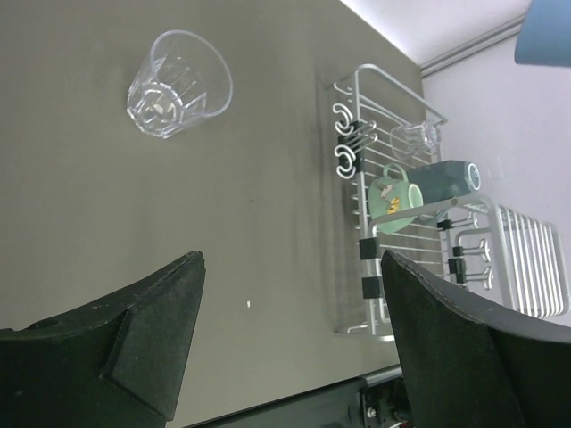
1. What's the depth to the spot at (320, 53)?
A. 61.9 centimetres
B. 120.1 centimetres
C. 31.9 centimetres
A.
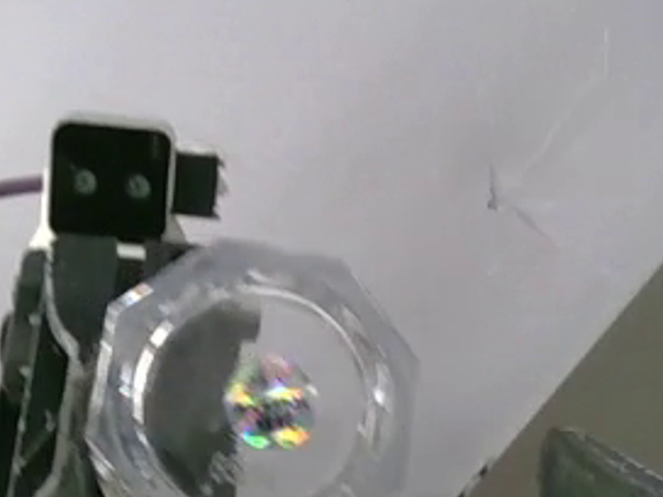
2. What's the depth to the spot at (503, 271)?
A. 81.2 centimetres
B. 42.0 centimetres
A.
